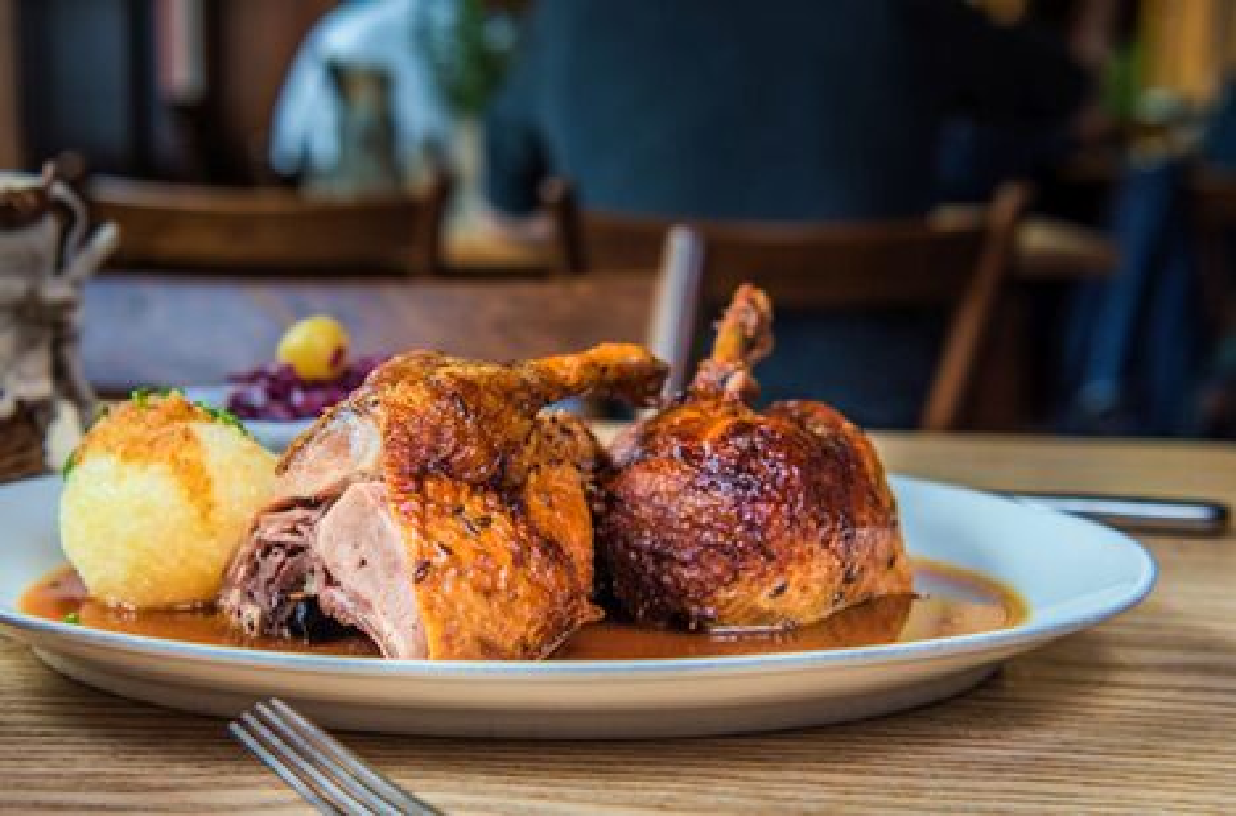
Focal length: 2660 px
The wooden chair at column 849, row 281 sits two hundred seventy-one centimetres from the camera.
